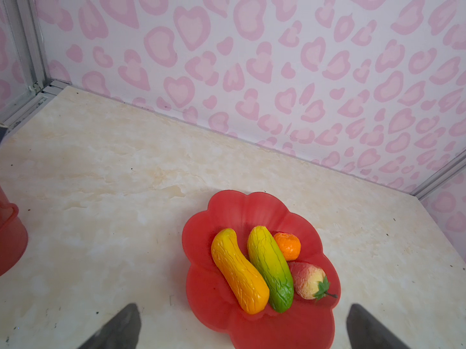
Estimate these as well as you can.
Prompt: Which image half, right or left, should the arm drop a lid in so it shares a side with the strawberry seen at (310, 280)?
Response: right

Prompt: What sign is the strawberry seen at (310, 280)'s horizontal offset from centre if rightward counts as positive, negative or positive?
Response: positive

